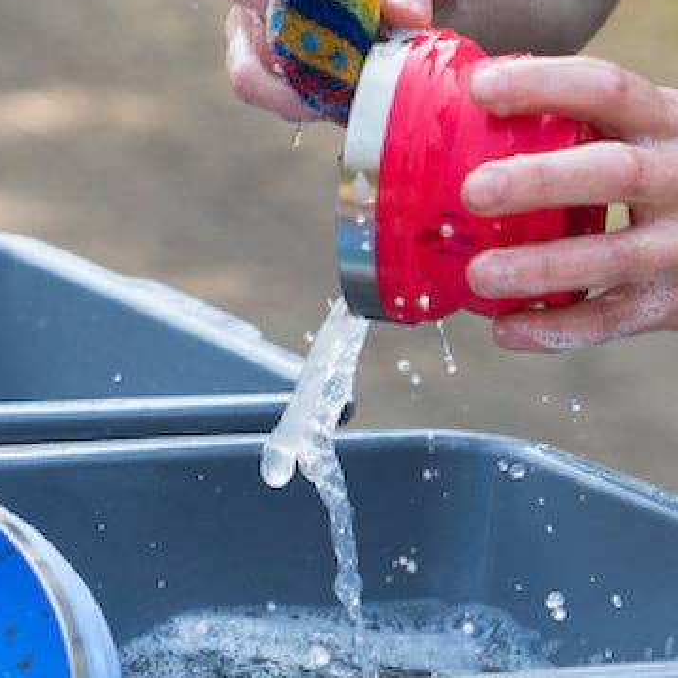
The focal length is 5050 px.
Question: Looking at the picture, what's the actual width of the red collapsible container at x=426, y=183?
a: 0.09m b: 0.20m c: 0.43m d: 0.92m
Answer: a

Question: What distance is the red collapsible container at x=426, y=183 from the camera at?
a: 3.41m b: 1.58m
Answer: b

